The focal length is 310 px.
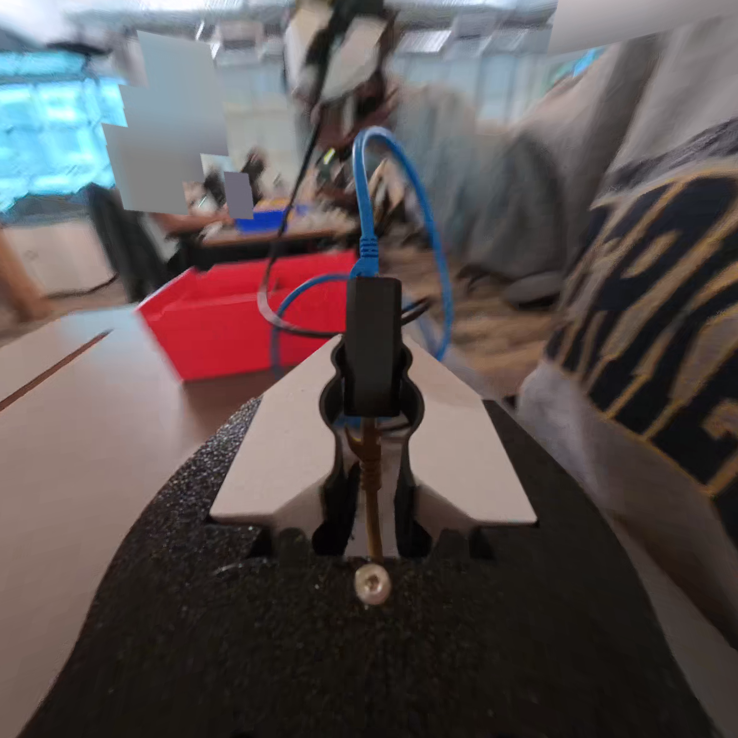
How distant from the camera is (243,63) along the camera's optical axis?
4.823 m

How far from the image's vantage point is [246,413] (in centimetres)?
8.9

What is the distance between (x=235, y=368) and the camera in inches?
16.39

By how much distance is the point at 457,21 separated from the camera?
424.0 centimetres

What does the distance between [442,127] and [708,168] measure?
258 mm

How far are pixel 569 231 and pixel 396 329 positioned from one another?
347mm

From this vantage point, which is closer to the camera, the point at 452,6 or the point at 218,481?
the point at 218,481

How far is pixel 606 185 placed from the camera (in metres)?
0.267

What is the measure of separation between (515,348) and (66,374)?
1884 mm

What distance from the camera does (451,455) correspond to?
0.251 feet

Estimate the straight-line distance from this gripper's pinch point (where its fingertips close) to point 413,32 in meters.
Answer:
6.392

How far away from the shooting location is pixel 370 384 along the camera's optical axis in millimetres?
109

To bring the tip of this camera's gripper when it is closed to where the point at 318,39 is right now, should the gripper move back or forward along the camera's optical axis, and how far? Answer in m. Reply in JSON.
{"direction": "forward", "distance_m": 0.088}

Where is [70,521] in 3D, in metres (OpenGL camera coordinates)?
(-0.232, -0.118, -0.241)

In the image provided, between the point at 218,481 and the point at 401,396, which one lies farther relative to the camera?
the point at 401,396

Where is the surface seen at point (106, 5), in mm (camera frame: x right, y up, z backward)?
(-3012, 4173, -3555)

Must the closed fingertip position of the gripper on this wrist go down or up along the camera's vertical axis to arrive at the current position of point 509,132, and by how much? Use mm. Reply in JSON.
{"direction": "up", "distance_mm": 253}

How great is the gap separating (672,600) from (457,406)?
199 mm

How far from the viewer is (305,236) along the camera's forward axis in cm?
169.6

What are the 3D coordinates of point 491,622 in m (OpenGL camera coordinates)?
(0.018, -0.037, -0.046)

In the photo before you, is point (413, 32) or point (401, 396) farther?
point (413, 32)

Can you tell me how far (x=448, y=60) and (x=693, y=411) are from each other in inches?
272.21

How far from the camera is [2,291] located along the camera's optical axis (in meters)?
2.648

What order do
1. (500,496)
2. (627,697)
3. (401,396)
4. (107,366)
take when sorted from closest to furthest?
(627,697) < (500,496) < (401,396) < (107,366)

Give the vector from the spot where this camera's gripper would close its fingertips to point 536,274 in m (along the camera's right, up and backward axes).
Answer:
(0.214, 0.106, -0.245)

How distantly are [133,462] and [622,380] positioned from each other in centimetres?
40.8

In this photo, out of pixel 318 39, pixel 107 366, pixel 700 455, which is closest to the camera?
pixel 700 455
